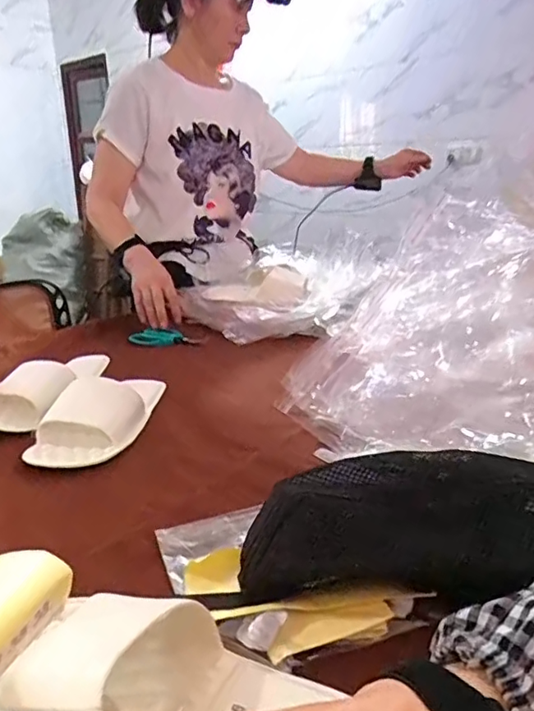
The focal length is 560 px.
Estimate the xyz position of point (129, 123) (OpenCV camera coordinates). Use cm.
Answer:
(-27.2, -45.8, 110.3)

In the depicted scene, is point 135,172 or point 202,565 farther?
point 135,172

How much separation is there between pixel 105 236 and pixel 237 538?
0.804 m

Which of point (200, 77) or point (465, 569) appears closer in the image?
point (465, 569)

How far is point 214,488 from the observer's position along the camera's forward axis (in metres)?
0.554

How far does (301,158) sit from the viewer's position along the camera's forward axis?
1.393 m

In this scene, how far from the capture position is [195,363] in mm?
878

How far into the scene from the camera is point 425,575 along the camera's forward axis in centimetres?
38.5

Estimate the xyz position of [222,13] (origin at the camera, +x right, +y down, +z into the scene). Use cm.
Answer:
(-8.5, -64.7, 105.7)

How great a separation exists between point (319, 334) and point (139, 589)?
631 millimetres

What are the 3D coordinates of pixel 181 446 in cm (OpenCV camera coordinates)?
(-9.6, 10.2, 62.9)

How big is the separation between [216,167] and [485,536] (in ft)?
3.161

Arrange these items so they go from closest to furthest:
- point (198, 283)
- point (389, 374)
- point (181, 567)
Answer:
1. point (181, 567)
2. point (389, 374)
3. point (198, 283)

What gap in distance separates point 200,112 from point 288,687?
3.577 ft

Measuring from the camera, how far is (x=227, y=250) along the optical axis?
1229 millimetres

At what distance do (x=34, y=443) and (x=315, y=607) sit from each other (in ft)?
1.195

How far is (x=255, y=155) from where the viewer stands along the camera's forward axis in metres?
1.322

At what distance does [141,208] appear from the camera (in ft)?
3.873

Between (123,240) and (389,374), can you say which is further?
(123,240)

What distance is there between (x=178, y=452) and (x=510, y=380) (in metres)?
0.364

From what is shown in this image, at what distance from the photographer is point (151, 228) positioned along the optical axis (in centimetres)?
119.0

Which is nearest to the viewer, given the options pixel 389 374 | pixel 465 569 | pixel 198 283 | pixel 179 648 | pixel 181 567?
pixel 179 648

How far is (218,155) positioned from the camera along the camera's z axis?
1168 mm
